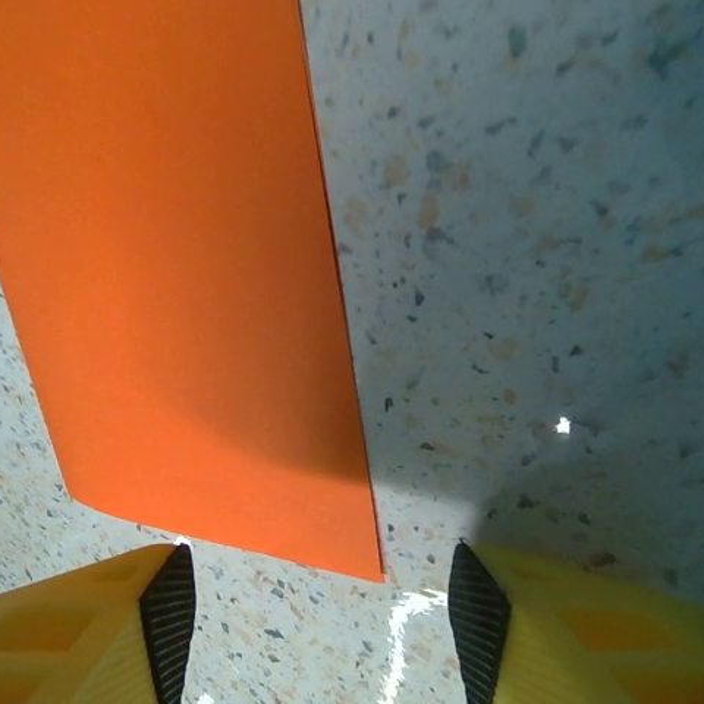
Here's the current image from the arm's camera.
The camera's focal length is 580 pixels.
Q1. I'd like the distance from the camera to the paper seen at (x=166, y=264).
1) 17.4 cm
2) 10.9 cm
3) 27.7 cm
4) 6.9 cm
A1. 2

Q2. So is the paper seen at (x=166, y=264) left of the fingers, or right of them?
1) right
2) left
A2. 2

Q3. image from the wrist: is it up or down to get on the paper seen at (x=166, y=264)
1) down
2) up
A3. 2

